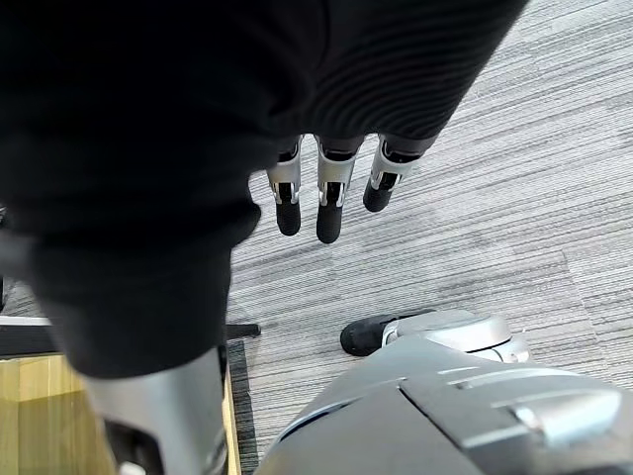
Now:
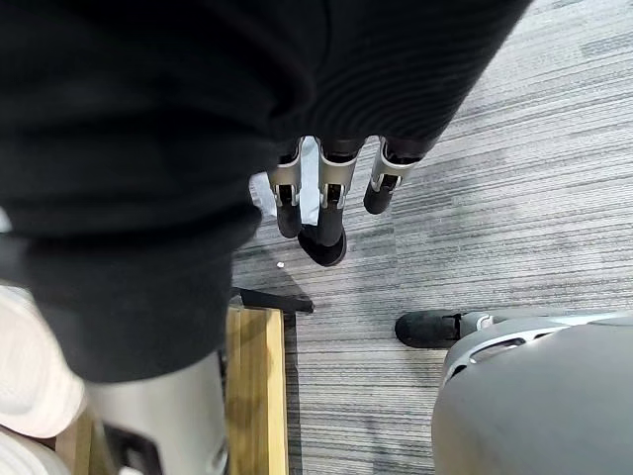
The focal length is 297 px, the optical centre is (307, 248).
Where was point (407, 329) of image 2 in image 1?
[351, 338]
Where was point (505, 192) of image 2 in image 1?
[424, 199]
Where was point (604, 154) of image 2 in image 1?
[505, 156]
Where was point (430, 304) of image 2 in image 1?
[370, 311]
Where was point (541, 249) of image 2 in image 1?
[461, 249]
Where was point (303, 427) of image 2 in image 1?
[259, 454]
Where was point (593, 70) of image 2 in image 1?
[489, 81]
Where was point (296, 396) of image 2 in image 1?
[251, 423]
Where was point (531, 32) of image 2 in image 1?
hidden
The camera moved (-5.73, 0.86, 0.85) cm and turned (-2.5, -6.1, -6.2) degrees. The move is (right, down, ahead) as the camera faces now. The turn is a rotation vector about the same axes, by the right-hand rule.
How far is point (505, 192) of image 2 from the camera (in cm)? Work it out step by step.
Match in image 1: (424, 199)
Lens distortion: small
With the camera's turn undone = (424, 199) rotated by (2.5, 6.1, 6.2) degrees = (469, 198)
Parallax in x = 469 - 505 = -36 px
Pixels from centre = 469 - 307 = 162 px
Depth = (focal length * move right - pixels from centre * move ahead) / parallax = (297 * (-5.73) - 162 * 0.85) / (-36) = (-1701.81 - 137.7) / (-36) = -1839.51 / (-36) = 51.1 cm
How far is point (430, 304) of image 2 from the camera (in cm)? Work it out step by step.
Match in image 1: (370, 311)
Lens distortion: small
With the camera's turn undone = (370, 311) rotated by (2.5, 6.1, 6.2) degrees = (396, 307)
Parallax in x = 396 - 430 = -34 px
Pixels from centre = 396 - 307 = 89 px
Depth = (focal length * move right - pixels from centre * move ahead) / parallax = (297 * (-5.73) - 89 * 0.85) / (-34) = (-1701.81 - 75.65) / (-34) = -1777.46 / (-34) = 52.3 cm
